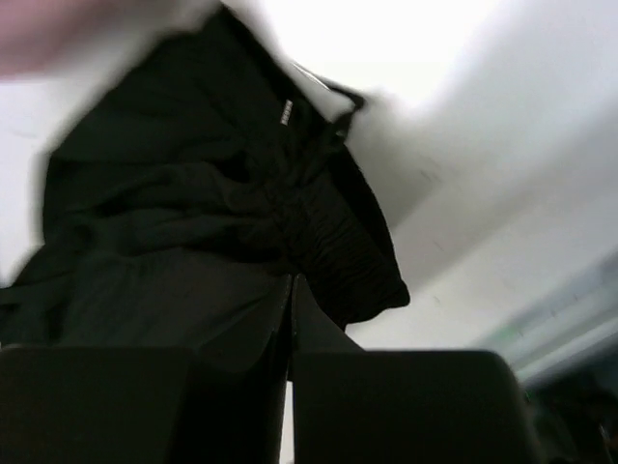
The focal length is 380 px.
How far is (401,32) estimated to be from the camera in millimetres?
242

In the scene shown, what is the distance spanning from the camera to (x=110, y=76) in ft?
1.10

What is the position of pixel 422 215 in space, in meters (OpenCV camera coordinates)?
(0.086, -0.017, 0.289)

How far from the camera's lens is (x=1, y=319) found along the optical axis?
373mm

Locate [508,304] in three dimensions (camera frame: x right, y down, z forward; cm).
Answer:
(15.6, 5.3, 29.4)

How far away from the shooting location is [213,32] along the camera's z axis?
0.911ft

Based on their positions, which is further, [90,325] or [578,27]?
[90,325]

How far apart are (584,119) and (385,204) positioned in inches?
5.34

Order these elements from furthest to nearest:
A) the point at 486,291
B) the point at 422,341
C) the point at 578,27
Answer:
the point at 422,341
the point at 486,291
the point at 578,27

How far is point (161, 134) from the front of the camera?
1.008ft

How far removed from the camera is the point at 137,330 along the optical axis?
328 millimetres

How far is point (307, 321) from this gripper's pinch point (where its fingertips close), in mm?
56

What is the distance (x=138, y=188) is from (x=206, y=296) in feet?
0.36

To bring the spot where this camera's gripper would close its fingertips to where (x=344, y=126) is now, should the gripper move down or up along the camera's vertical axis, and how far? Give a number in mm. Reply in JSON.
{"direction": "up", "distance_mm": 97}

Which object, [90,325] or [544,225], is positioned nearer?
[544,225]

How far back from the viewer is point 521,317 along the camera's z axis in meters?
0.29

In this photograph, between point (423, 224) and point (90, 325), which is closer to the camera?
point (423, 224)

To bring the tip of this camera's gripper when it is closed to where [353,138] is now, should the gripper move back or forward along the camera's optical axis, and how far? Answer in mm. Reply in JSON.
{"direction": "forward", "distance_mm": 133}

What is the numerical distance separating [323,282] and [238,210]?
8.7 cm

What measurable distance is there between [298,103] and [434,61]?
0.314 ft

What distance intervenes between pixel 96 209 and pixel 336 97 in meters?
0.23

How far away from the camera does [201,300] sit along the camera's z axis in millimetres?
311

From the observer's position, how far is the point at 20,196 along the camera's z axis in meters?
0.46

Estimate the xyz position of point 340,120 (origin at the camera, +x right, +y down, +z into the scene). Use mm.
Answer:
(23, -85, 274)

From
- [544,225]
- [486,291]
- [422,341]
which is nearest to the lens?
[544,225]

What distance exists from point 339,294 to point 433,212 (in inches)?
3.73

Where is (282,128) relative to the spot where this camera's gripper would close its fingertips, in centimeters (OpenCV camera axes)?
(-1.4, -9.8, 13.0)
